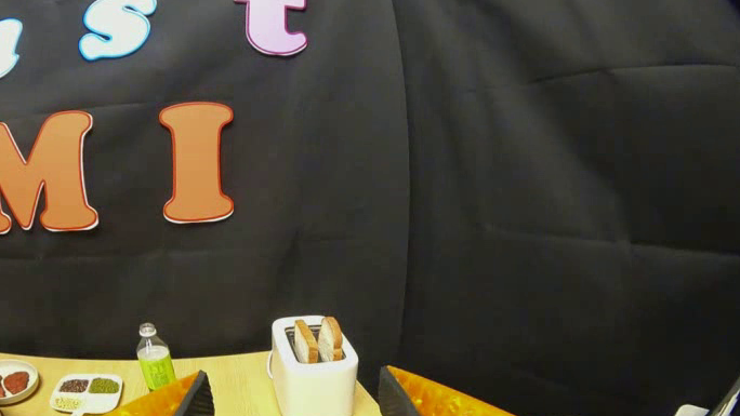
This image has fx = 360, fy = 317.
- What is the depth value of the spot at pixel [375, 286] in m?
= 0.890
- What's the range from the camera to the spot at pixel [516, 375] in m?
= 0.648
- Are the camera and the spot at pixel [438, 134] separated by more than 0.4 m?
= yes
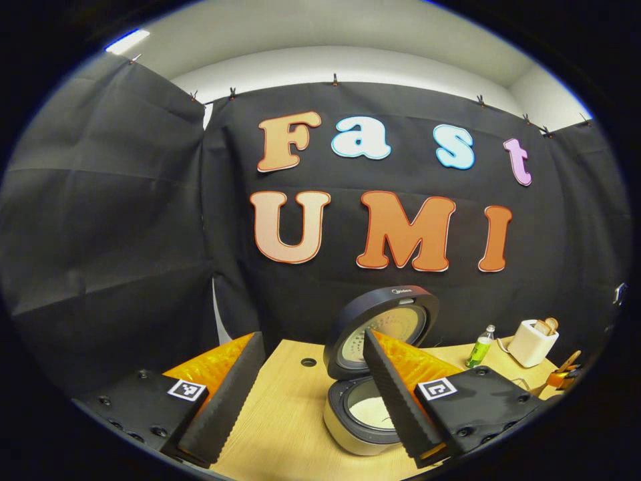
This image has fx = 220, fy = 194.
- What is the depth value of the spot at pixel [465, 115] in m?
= 0.640
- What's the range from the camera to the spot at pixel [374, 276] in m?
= 0.761
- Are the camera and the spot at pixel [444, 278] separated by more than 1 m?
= no
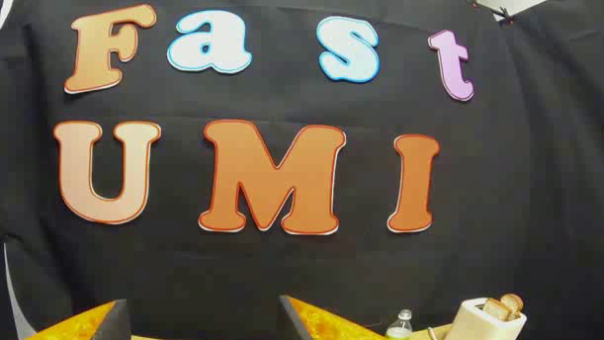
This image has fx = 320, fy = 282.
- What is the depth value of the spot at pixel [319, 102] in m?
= 0.821
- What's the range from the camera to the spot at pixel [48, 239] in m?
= 0.724
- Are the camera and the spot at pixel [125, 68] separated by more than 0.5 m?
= yes
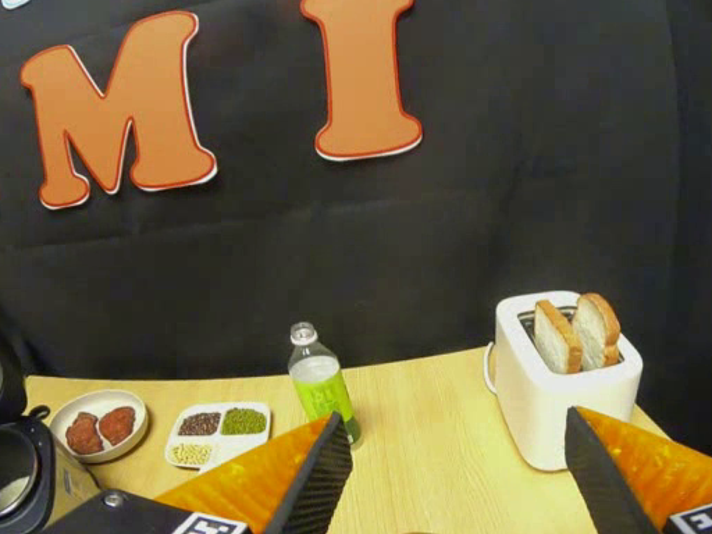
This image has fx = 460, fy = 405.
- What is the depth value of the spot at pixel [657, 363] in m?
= 0.736
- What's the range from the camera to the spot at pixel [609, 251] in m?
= 0.696
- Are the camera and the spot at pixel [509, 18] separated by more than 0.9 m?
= no
